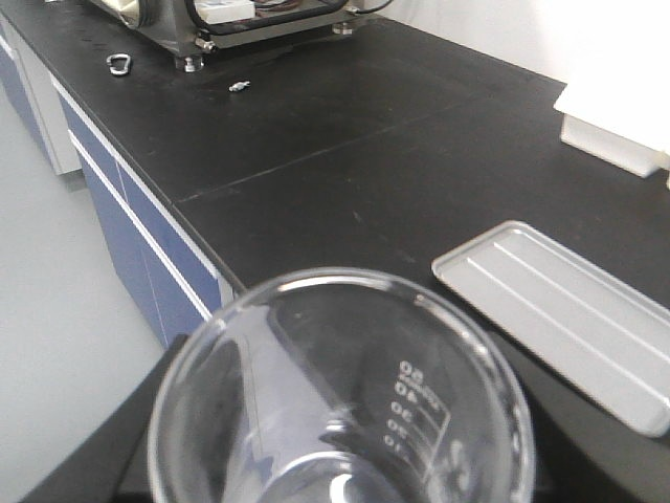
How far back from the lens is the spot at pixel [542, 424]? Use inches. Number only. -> 3.6
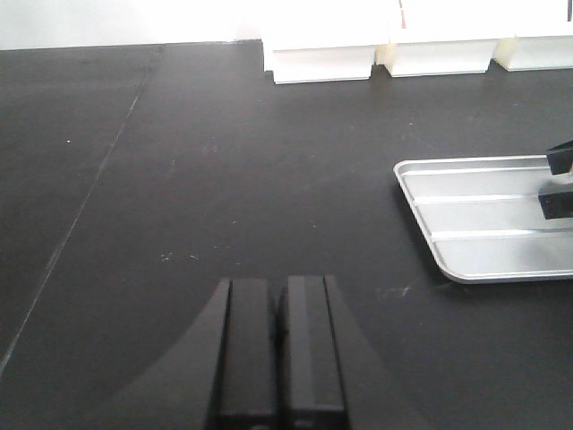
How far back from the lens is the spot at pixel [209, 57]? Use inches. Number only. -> 26.8
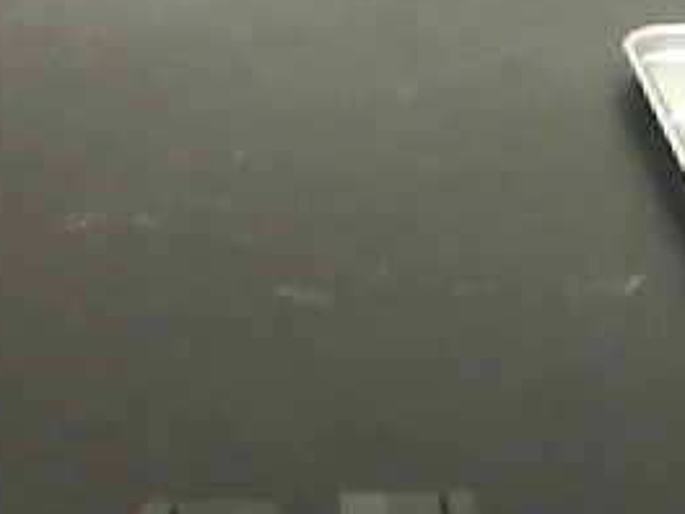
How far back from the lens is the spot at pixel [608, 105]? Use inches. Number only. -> 17.7
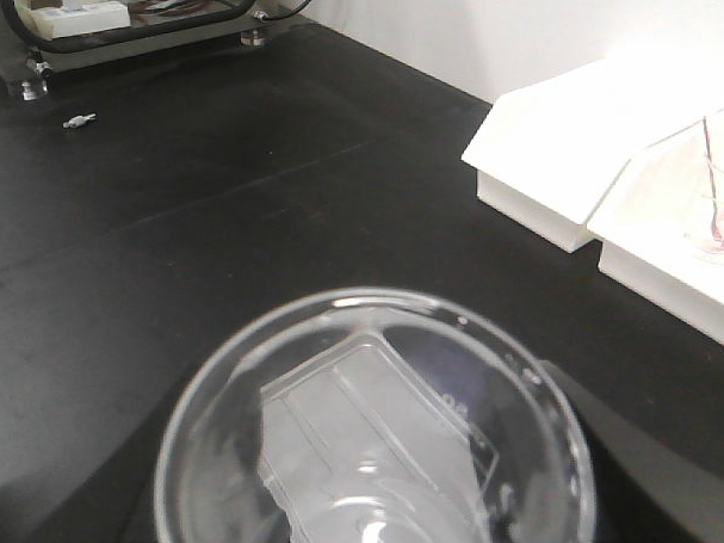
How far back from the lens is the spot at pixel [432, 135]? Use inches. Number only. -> 31.0
